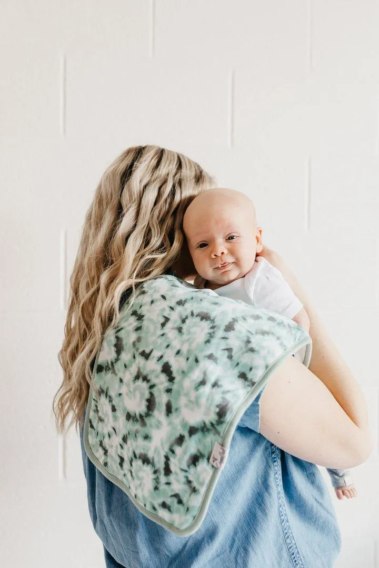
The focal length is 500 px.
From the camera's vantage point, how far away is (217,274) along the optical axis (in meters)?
0.95

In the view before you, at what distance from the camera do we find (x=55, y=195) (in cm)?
136

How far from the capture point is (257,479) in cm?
78

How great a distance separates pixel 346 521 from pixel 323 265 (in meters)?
0.79

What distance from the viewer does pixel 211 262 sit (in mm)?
931

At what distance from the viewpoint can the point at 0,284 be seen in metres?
1.35

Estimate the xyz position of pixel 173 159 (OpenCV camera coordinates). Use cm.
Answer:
(-3, -24, 94)

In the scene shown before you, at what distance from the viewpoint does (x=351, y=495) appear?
105 cm

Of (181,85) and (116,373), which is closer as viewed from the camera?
(116,373)

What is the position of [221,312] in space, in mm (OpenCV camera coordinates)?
(45, 41, 708)

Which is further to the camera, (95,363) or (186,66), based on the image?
(186,66)

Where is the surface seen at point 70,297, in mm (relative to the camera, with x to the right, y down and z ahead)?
(-239, 27, 995)

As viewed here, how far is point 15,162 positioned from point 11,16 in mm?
391

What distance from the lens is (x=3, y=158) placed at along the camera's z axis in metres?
1.34

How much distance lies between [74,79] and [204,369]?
1022 mm

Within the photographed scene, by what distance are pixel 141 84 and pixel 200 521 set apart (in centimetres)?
114

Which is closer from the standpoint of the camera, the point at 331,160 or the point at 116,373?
the point at 116,373

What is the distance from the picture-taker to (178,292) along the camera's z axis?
76 centimetres

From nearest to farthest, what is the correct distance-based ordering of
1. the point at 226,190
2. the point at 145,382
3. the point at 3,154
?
the point at 145,382, the point at 226,190, the point at 3,154

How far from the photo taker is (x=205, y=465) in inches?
26.2

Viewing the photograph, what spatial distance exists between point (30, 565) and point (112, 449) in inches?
34.4

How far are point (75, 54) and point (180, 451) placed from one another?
3.71 ft

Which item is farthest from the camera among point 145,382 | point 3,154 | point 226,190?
point 3,154
